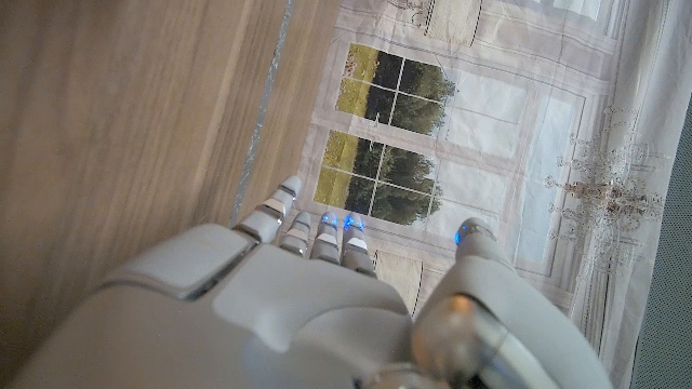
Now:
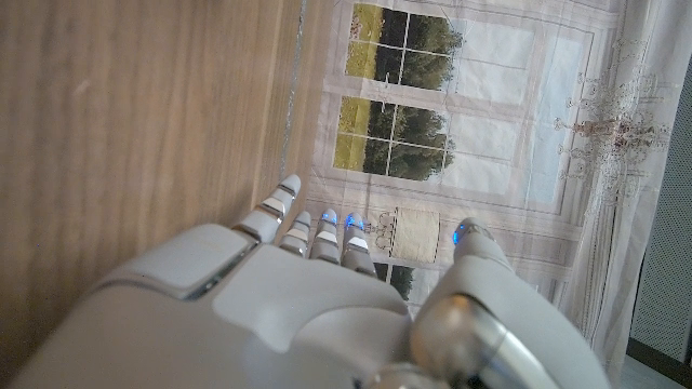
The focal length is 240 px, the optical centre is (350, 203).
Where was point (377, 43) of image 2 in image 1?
[370, 83]
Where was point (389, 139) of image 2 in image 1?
[375, 179]
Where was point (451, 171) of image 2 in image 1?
[437, 218]
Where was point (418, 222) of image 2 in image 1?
[399, 269]
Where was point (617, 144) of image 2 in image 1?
[610, 208]
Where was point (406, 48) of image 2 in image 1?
[398, 90]
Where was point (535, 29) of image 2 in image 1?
[528, 87]
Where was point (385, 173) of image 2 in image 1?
[368, 213]
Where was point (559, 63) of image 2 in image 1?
[551, 122]
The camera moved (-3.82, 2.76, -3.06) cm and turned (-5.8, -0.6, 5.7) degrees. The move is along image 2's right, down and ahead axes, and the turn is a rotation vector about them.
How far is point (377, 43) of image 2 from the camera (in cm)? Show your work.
Match in image 1: (370, 83)
Lens distortion: small, but non-square pixels can throw off triangulation
Depth ≈ 54.2 cm
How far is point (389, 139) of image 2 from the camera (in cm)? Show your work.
Match in image 1: (375, 179)
Lens distortion: small
Without the rotation = (375, 179) rotated by (5.8, 0.6, -5.7) degrees = (374, 152)
Shift in x = 374 - 389 = -15 px
Pixels from centre = 374 - 350 = 24 px
Depth = (focal length * move right - pixels from centre * move ahead) / shift = (240 * (-3.82) - 24 * (-3.06)) / (-15) = (-916.8 - (-73.44)) / (-15) = -843.36 / (-15) = 56.2 cm
